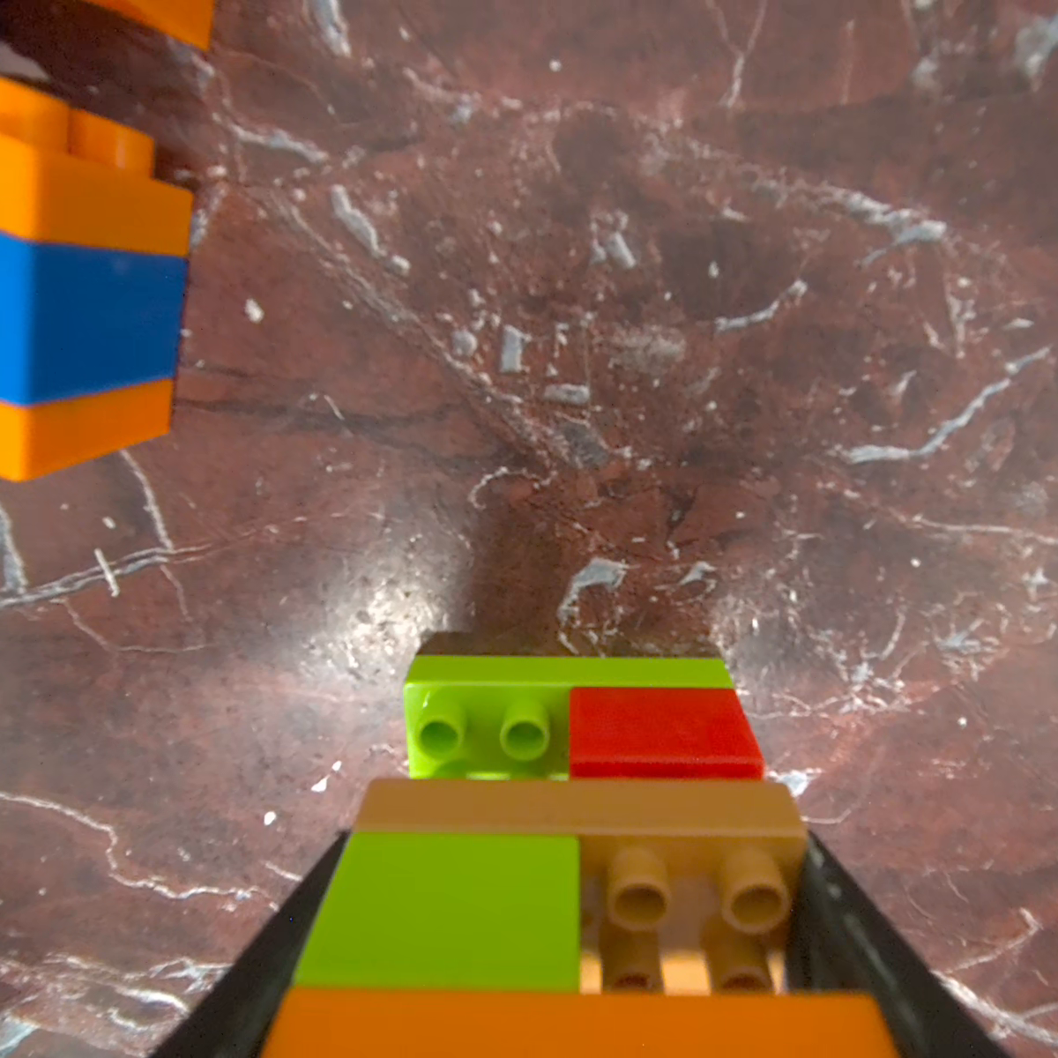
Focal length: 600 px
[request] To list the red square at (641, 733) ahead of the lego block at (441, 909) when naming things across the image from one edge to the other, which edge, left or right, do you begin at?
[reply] right
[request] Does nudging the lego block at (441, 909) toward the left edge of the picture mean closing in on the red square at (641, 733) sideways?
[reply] no
